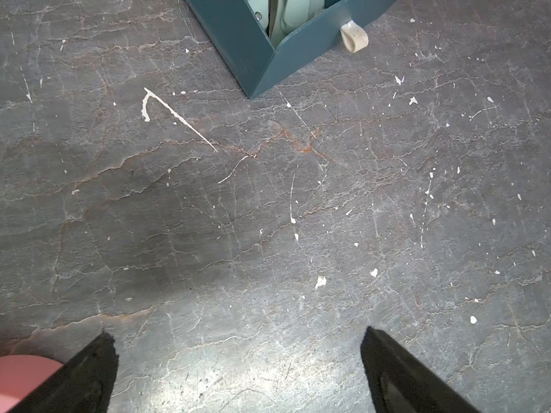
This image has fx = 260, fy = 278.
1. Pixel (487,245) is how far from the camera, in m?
0.286m.
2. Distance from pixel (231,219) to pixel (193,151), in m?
0.056m.
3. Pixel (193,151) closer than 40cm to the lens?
Yes.
